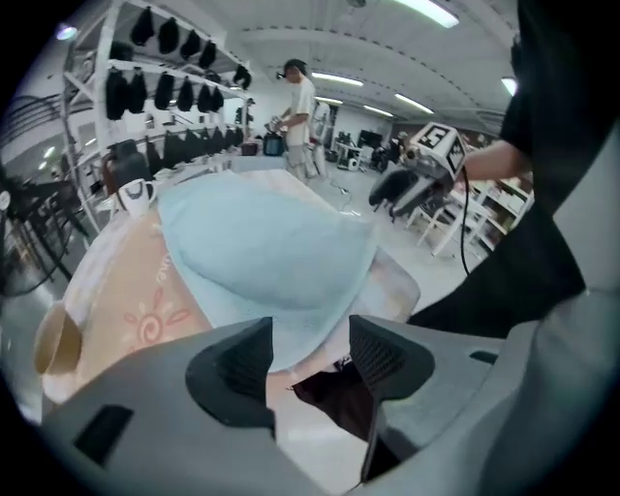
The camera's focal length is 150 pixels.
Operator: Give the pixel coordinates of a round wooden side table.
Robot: I can't see the round wooden side table here.
Operator: Locate a person with one point.
Robot: (302,116)
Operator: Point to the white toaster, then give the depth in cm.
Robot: I can't spot any white toaster.
Operator: Determine the distance from pixel (378,327) to pixel (303,341). (Unit: cm)
Robot: 10.2 cm.
Operator: depth from camera for the towel @ (261,257)
(Unit: cm)
Robot: 22.0 cm.
